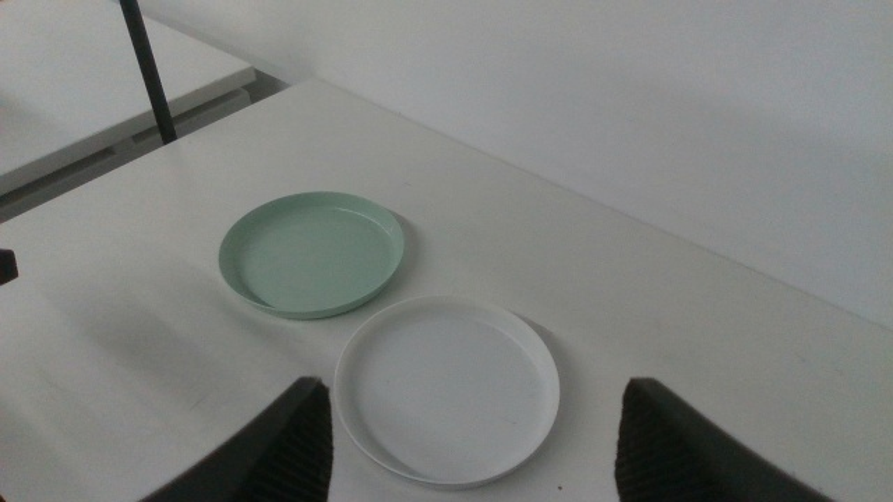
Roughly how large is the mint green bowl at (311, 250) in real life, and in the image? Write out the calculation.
Actual size ≈ 18.5 cm
Opposite edges: (219, 255), (402, 255)
Size in the image = 402 − 219 = 183 px
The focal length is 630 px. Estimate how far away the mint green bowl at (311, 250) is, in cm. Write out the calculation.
Distance = focal length × actual size / size in the image = 630 × 18.5 / 183 = 63.7 cm
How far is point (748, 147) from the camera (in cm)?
59.5
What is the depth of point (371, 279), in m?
0.633
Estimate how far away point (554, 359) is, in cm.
56.7
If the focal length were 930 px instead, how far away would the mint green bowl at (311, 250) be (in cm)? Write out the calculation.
Distance = focal length × actual size / size in the image = 930 × 18.5 / 183 = 94.0 cm
